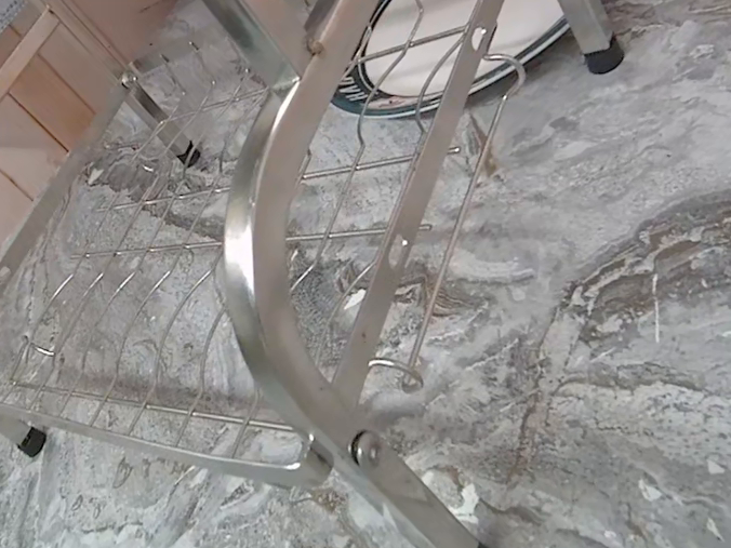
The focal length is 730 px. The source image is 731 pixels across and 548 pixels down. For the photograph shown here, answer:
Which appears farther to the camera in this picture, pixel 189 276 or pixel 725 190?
pixel 189 276

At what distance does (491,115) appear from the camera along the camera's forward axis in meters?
0.388

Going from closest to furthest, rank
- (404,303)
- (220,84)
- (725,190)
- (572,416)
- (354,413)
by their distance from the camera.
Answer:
(354,413) < (572,416) < (725,190) < (404,303) < (220,84)

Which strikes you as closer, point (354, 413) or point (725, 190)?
point (354, 413)

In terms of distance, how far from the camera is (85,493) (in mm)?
388

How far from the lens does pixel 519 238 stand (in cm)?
33.0

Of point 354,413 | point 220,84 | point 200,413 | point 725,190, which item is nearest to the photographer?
point 354,413

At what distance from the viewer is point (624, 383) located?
26.8 cm

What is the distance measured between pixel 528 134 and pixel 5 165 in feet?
1.973

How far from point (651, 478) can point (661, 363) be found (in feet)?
0.126

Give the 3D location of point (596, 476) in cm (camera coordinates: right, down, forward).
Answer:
(7.2, 6.1, 25.5)

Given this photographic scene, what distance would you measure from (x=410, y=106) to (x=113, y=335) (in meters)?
0.241

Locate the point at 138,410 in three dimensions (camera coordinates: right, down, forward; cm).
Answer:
(-13.2, 7.3, 40.3)

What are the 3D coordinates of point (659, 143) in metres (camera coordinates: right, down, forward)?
(0.117, -0.051, 0.319)

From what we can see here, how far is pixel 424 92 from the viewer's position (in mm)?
414

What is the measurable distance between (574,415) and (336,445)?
10.7 centimetres

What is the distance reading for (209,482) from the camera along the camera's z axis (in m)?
0.345

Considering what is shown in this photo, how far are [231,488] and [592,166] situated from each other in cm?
20.9

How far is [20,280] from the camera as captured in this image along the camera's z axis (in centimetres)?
59.8

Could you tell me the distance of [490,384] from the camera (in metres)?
0.295

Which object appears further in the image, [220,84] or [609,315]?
[220,84]

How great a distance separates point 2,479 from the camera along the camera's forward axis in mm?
440

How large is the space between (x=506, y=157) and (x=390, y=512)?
0.640ft
